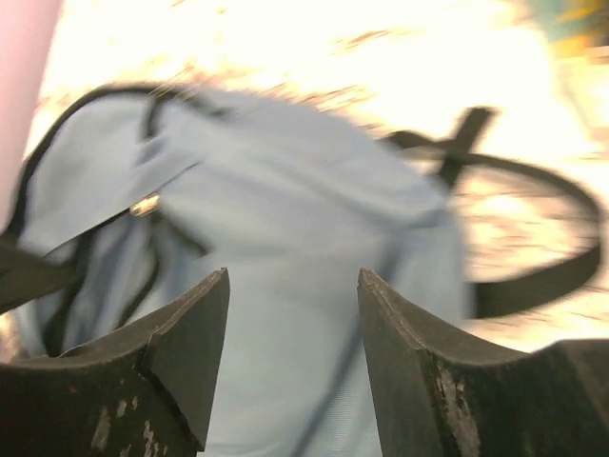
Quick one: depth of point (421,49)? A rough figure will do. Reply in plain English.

The estimated depth of point (421,49) from the camera is 31 centimeters.

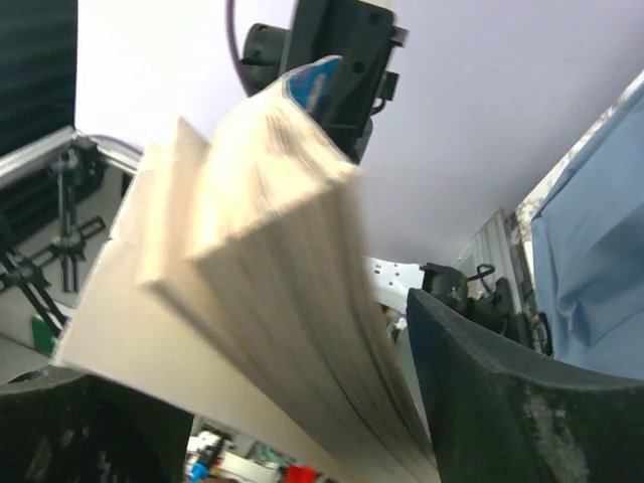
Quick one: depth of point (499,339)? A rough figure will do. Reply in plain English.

The estimated depth of point (499,339) from the camera is 9 centimeters.

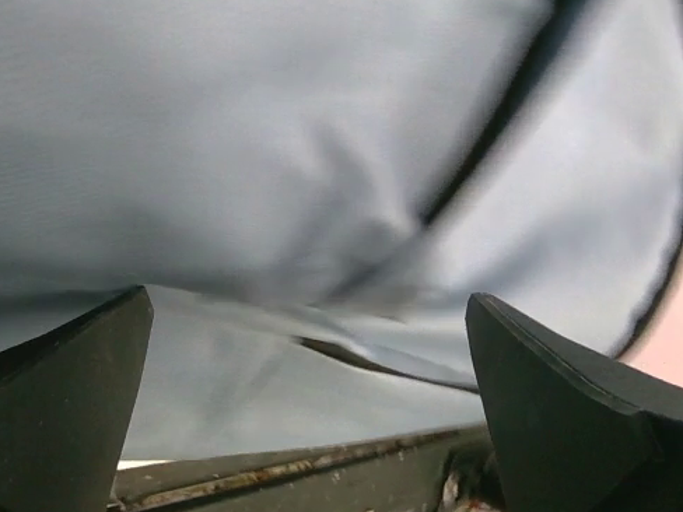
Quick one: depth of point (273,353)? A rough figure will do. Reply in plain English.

The estimated depth of point (273,353) from the camera is 19 centimeters.

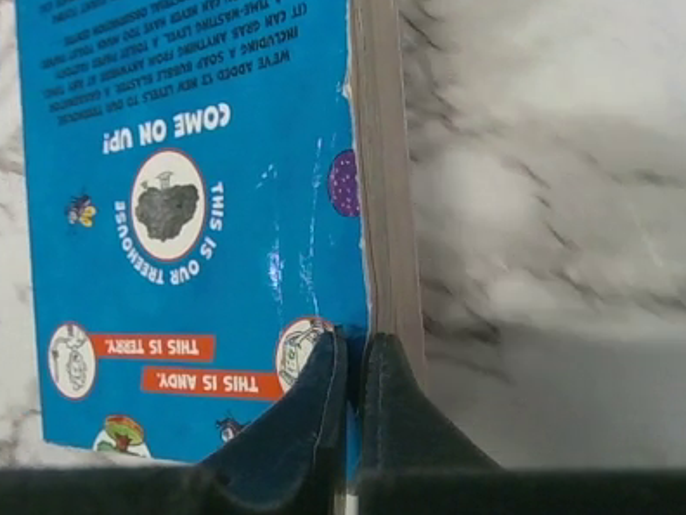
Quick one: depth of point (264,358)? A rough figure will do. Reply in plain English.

The estimated depth of point (264,358) from the camera is 17 centimeters.

